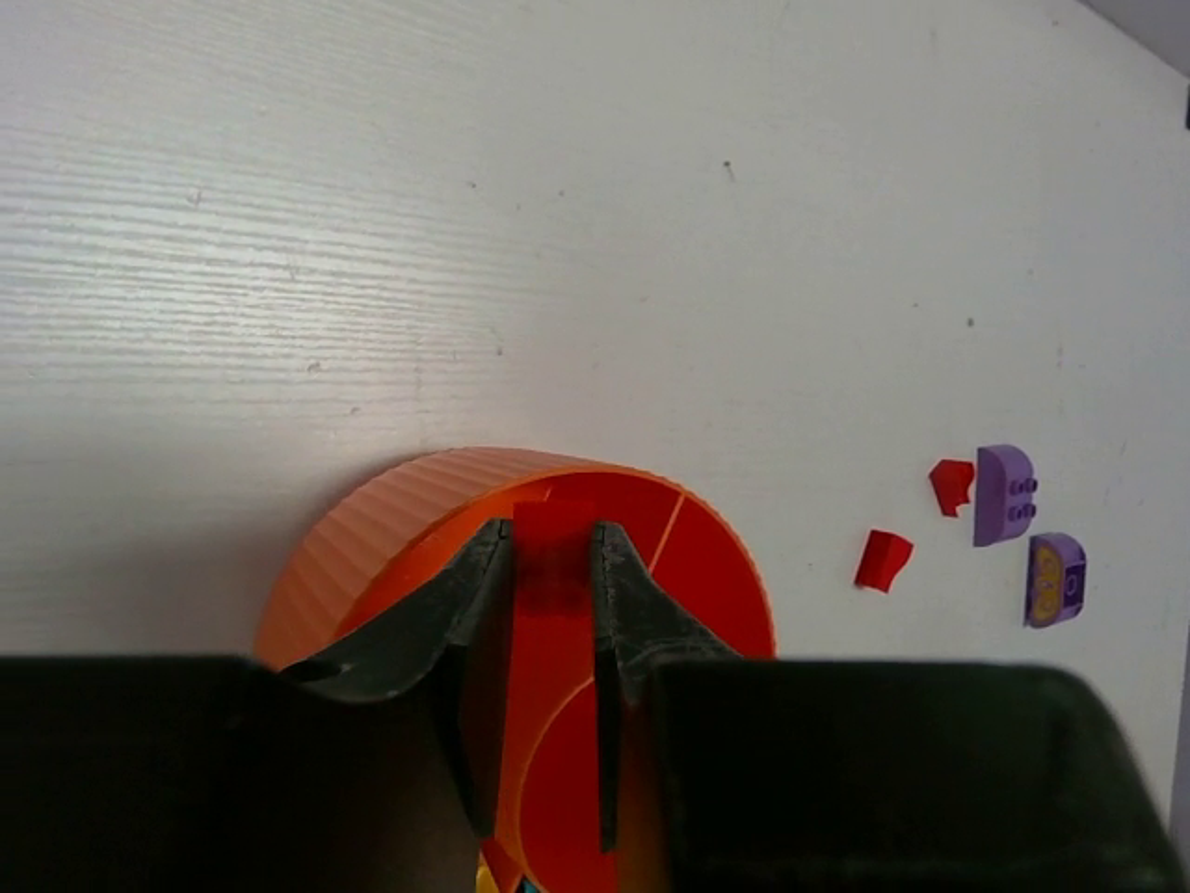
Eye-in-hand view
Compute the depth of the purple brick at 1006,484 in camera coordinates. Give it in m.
Approx. 0.439 metres

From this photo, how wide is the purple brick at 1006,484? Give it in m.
Approx. 0.036 metres

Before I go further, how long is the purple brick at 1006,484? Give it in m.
Approx. 0.059 metres

